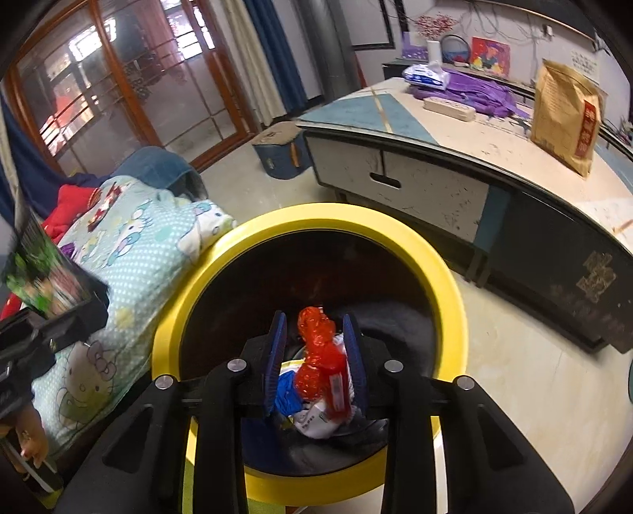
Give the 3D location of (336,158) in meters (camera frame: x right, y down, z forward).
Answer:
(0.067, -0.318, 0.714)

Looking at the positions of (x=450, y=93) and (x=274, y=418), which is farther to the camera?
(x=450, y=93)

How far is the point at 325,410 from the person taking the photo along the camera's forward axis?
0.272 m

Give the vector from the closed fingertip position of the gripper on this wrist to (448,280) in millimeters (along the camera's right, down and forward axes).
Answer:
(98, -21, 32)

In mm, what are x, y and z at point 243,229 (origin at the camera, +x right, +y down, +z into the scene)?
(-78, -33, 260)

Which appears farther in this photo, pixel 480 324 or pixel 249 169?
pixel 249 169

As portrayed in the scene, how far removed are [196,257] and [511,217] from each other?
0.578m

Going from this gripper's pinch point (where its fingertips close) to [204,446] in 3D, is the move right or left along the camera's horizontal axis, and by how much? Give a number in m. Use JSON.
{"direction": "left", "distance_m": 0.029}

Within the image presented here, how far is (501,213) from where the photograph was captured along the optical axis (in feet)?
1.355

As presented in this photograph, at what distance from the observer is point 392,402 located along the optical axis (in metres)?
0.061

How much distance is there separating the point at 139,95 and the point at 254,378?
7.037 feet

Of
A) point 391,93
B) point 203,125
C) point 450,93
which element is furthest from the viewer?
point 203,125

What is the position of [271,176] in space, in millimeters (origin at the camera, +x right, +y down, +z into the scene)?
(-251, -483, 1330)

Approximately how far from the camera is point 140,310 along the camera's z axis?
0.179 m

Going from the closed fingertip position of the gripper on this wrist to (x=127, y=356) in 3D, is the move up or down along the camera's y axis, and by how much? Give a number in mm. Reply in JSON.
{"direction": "down", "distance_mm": 55}

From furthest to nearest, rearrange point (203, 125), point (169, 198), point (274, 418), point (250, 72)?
1. point (203, 125)
2. point (250, 72)
3. point (274, 418)
4. point (169, 198)

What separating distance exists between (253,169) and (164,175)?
2.481 feet

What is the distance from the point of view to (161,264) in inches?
7.67

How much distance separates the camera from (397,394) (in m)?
0.061

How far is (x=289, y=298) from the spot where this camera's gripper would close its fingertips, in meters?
0.198

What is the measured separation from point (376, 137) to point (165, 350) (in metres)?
0.596

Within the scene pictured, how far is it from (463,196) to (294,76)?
6.299 ft

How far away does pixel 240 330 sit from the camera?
0.971 feet

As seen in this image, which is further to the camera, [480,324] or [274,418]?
[480,324]

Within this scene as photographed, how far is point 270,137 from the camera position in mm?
1167

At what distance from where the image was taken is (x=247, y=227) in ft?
0.854

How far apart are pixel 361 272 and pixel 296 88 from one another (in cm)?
210.5
